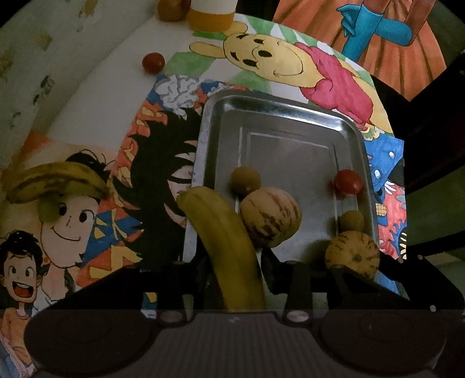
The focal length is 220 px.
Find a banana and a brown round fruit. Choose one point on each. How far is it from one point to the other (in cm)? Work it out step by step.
Banana: at (60, 177), depth ≈ 14.4 cm
Brown round fruit: at (244, 180), depth ≈ 19.1 cm
Gap across the image ≈ 16.2 cm
Depth gap = 19.1 − 14.4 = 4.7 cm
Straight-line distance = √(gap across the image² + depth gap²) = √(16.2² + 4.7²) = 16.9 cm
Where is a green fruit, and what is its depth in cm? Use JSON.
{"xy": [351, 221], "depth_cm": 19.6}
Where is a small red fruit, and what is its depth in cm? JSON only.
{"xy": [348, 180], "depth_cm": 21.0}
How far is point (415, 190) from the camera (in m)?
0.66
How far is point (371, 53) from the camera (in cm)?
46.5
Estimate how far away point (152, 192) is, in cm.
19.3
